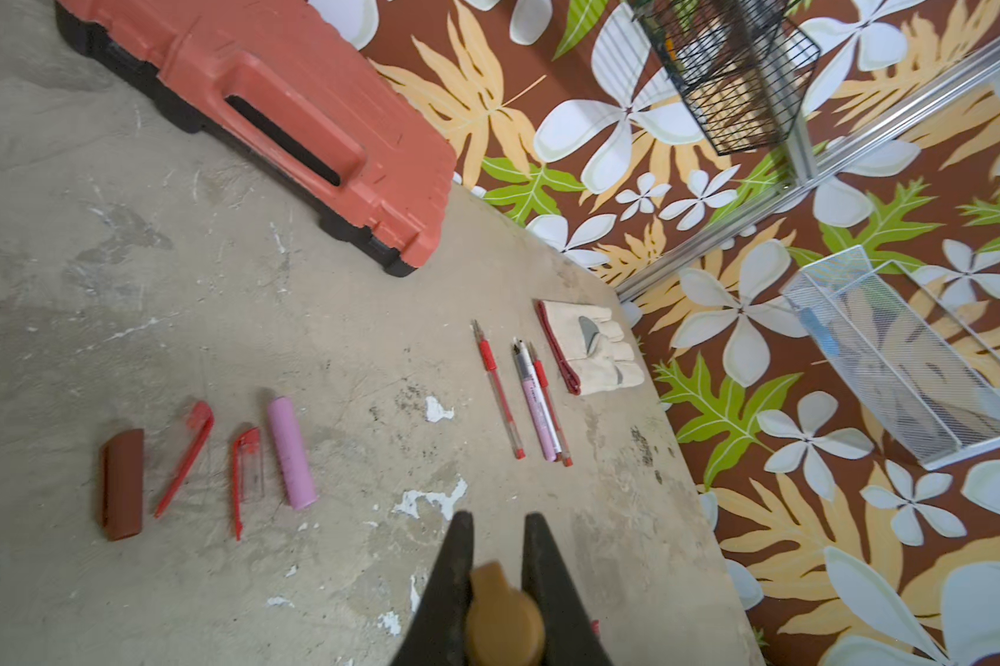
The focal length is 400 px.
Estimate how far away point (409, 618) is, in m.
0.23
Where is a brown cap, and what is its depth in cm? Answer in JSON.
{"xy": [121, 484], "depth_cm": 16.7}
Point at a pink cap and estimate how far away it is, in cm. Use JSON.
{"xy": [292, 454], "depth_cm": 21.5}
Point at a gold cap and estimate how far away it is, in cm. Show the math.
Position in the image: (503, 625)
Edges: (466, 616), (542, 616)
Apparent size = 542 − 466 = 76 px
Physical size ≈ 1.2 cm
Distance from the camera = focal length × physical size / apparent size = 400 × 1.2 / 76 = 6.3 cm
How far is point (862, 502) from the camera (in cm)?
57.0
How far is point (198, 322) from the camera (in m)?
0.23
